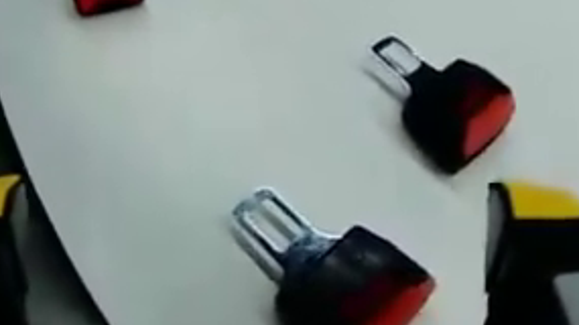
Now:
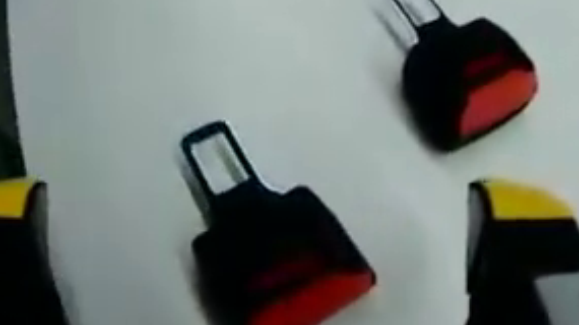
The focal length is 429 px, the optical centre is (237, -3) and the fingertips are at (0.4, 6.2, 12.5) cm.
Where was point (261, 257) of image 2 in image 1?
[346, 290]
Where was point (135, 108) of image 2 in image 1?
[170, 190]
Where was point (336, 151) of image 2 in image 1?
[364, 190]
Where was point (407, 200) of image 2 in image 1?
[429, 221]
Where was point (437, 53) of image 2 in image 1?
[431, 96]
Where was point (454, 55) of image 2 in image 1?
[444, 95]
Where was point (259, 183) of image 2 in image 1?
[314, 234]
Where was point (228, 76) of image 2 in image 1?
[246, 145]
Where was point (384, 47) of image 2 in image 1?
[380, 98]
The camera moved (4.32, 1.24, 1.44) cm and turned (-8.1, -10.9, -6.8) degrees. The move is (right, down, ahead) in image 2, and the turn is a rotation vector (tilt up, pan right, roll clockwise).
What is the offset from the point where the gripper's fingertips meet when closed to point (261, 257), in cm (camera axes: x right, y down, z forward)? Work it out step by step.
Match in image 1: (346, 290)
Lens distortion: too large to triangulate
Depth: about 11.5 cm
Right of the camera: about 0.8 cm
Down from the camera: about 8.0 cm
From the fingertips = (right, down, depth) - fingertips = (0.8, 8.0, 11.5) - (0.4, 6.2, 12.5) = (0.4, 1.8, -1.0) cm
Between the fingers? no
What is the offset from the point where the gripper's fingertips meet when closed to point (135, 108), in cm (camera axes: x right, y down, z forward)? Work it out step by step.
Match in image 1: (170, 190)
Lens distortion: large, but it has little effect on this depth
Corrected for the turn = (170, 190) rotated by (8.1, 10.9, 6.8) degrees = (236, 115)
Shift in x = 236 - 135 = 101 px
Pixels from centre = 236 - 237 = -1 px
Depth = (focal length * move right - pixels from centre * move ahead) / shift = (429 * 4.32 - (-1) * 1.44) / 101 = (1853.28 - (-1.44)) / 101 = 1854.72 / 101 = 18.4 cm
Right of the camera: about -4.6 cm
Down from the camera: about 4.9 cm
From the fingertips = (right, down, depth) - fingertips = (-4.6, 4.9, 18.4) - (0.4, 6.2, 12.5) = (-5.0, -1.3, 5.9) cm
Between the fingers? no
